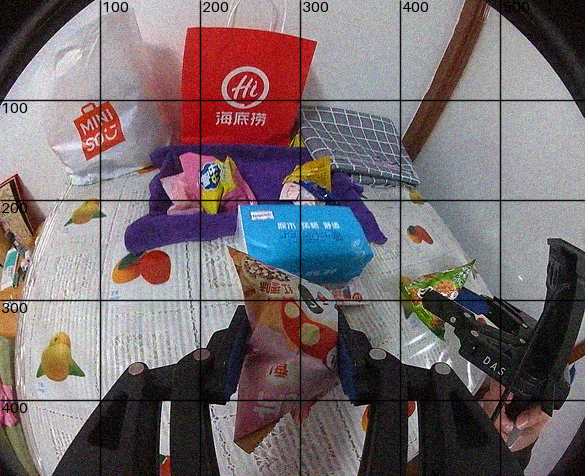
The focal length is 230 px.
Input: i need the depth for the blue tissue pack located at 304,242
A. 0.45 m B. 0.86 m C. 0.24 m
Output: C
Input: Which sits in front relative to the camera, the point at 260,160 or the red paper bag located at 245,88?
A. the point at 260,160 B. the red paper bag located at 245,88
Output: B
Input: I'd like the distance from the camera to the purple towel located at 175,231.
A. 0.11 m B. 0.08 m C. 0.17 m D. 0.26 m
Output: D
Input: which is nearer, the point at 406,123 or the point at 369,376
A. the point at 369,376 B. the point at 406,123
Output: A
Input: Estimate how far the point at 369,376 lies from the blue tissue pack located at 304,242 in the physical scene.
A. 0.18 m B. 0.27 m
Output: A
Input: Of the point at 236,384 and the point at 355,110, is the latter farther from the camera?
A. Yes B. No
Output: A
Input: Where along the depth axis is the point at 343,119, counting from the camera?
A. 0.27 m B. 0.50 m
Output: B
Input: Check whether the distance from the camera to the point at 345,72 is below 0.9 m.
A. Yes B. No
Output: A
